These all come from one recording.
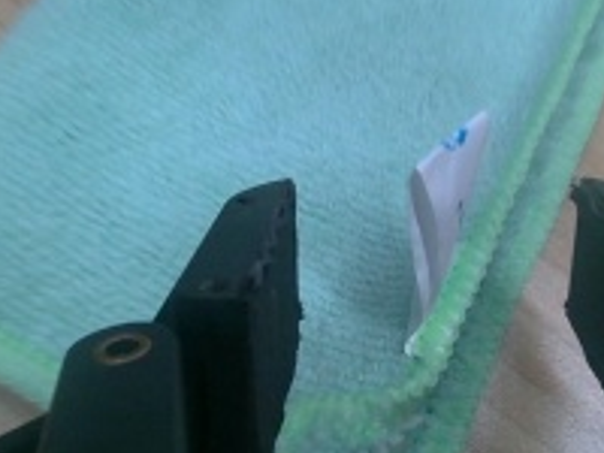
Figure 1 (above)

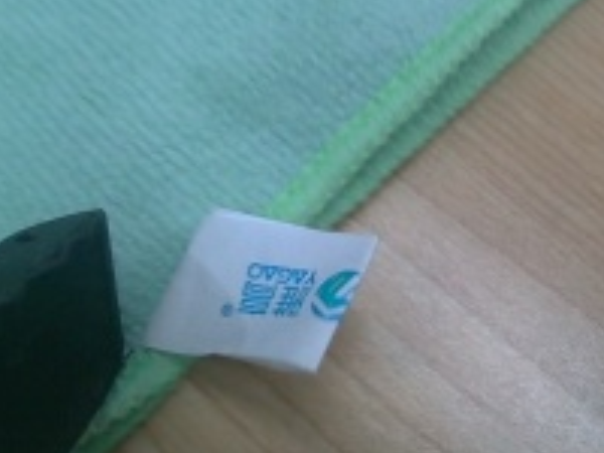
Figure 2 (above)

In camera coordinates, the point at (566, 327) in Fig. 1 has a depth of 125 millimetres.
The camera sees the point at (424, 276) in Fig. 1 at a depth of 104 millimetres.
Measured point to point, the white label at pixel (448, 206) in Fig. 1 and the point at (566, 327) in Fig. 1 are 39 millimetres apart.
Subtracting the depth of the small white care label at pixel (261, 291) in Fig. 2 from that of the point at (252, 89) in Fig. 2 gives 22 millimetres.
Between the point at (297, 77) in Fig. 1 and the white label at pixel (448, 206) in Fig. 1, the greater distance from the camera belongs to the point at (297, 77) in Fig. 1.
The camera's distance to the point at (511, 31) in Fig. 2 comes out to 120 millimetres.
